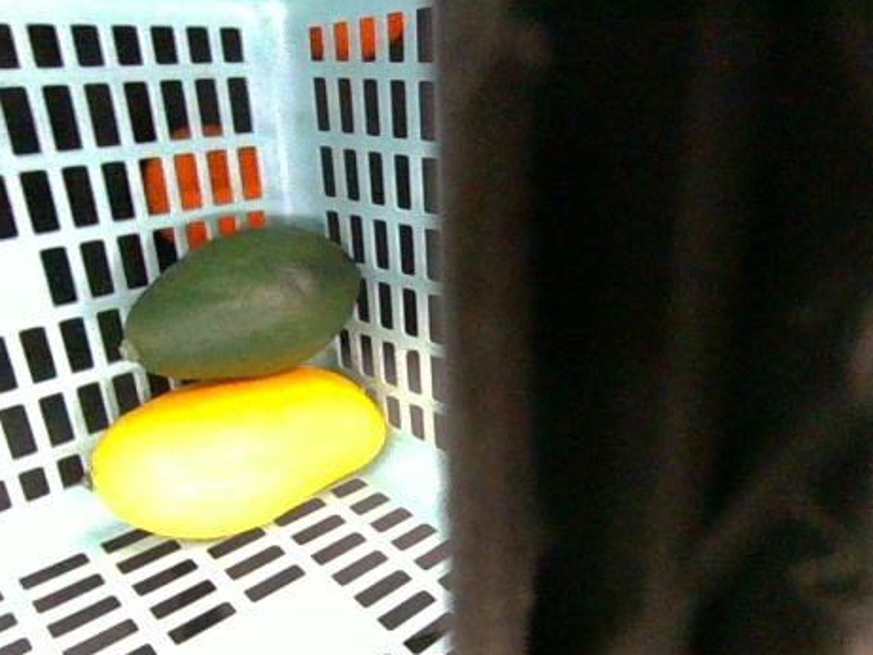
1. The dark-green avocado width?
5.3 cm
2. Measure longest side of the dark-green avocado.
8.8 cm
3. Report the depth value at the yellow mango.
27.8 cm
